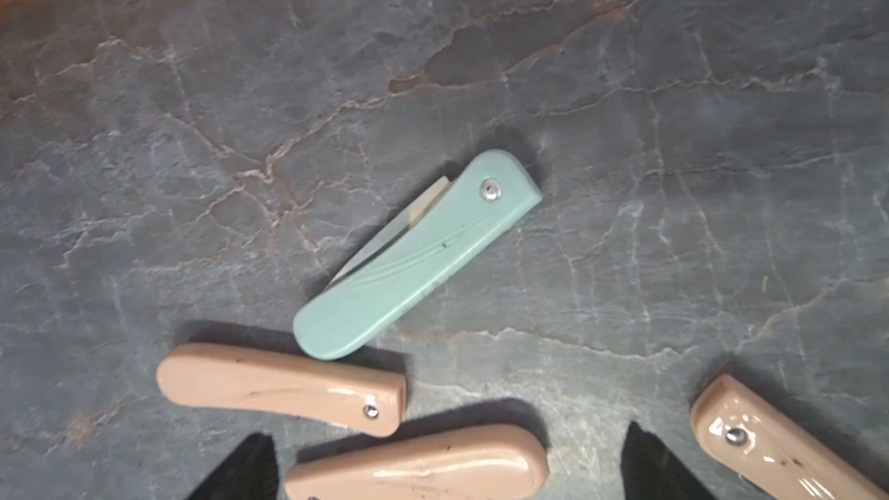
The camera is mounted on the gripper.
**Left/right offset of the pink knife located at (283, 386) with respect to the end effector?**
left 58 mm

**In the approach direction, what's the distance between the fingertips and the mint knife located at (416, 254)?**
65 mm

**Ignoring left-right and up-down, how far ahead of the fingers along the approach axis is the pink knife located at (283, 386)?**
59 mm

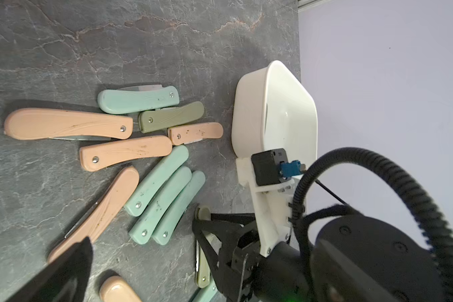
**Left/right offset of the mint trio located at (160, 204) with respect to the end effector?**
left 37 mm

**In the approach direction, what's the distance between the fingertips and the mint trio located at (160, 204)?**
124 mm

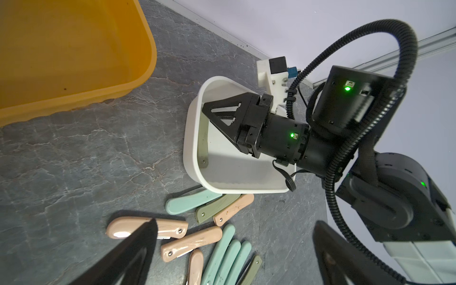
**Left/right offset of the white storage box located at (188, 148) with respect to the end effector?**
left 57 mm

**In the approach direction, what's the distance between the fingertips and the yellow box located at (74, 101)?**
73 mm

